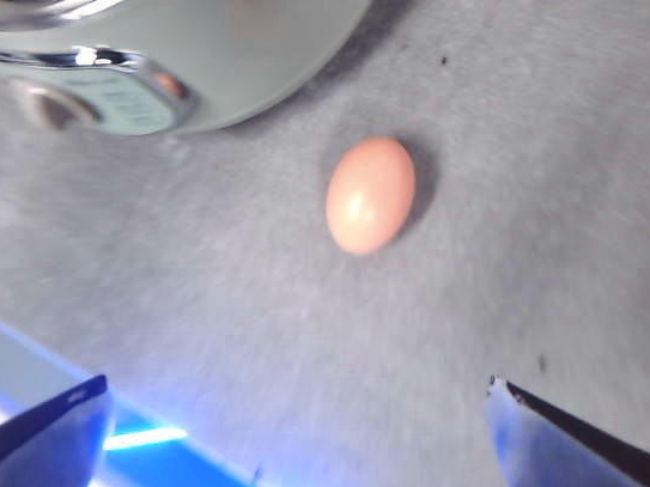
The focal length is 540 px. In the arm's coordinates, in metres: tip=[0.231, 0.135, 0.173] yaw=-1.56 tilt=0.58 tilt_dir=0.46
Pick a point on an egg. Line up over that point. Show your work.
Egg: pixel (370, 194)
Where the gripper would land: (382, 377)
Error right in the image ~ 0.001 m
Error up in the image ~ 0.089 m
Image right, in the arm's axes = (cos(yaw), sin(yaw)) = (cos(-1.56), sin(-1.56)) = (0.011, -1.000)
Image up, in the arm's axes = (-sin(yaw), cos(yaw)) = (1.000, 0.011)
Move = error right * image right + error up * image up = 0.001 * (0.011, -1.000) + 0.089 * (1.000, 0.011) = (0.089, 0.000) m
Target = tip + move = (0.231, 0.135) + (0.089, 0.000) = (0.320, 0.135) m
Distance to move = sqrt(0.089**2 + 0.000**2) = 0.089 m
Lined up before the move (within 0.02 m)? 0.089 >= 0.02, so no
